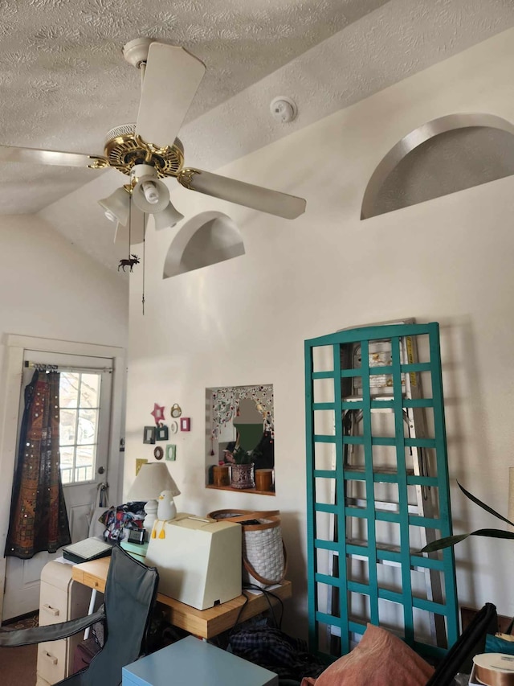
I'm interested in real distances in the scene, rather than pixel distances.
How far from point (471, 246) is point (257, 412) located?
1592 millimetres

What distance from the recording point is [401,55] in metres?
2.12

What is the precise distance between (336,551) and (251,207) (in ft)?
5.39

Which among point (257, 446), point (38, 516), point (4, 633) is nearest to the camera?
point (4, 633)

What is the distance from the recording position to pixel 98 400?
14.1ft

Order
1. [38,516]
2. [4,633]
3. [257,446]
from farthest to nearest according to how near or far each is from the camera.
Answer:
[38,516] → [257,446] → [4,633]

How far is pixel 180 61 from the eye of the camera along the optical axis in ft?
4.06

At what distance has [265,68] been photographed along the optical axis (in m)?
2.23

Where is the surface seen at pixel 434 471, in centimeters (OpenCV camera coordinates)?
(80, 58, 201)

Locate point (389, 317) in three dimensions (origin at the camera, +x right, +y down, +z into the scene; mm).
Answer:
(662, -129, 2240)

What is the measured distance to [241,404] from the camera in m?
2.94

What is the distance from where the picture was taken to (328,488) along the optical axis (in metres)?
2.35

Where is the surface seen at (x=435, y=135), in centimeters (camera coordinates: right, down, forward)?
(91, -105, 228)

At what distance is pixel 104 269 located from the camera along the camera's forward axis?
4.52 meters

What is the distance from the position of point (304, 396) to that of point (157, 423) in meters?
1.27

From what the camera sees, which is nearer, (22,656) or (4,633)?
(4,633)

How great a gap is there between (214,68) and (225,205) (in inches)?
37.5

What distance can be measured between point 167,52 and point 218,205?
1.89m

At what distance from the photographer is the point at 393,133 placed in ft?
7.63

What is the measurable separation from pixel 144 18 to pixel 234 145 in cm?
114

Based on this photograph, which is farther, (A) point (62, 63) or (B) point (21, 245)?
(B) point (21, 245)

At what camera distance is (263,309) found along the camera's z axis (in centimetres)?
276

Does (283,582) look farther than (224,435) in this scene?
No
